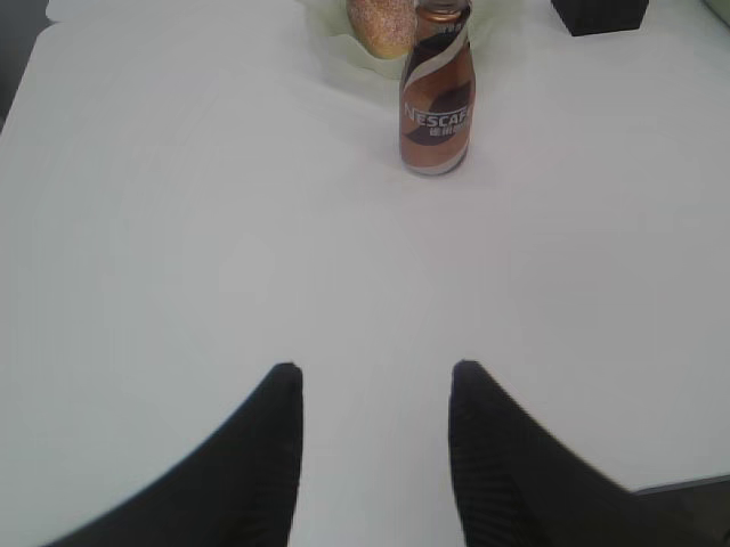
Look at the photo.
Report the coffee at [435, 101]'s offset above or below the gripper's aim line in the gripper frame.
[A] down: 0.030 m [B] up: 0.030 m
B
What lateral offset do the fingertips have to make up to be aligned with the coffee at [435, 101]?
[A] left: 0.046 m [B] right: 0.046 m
B
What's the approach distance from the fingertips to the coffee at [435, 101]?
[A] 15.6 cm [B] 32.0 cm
B
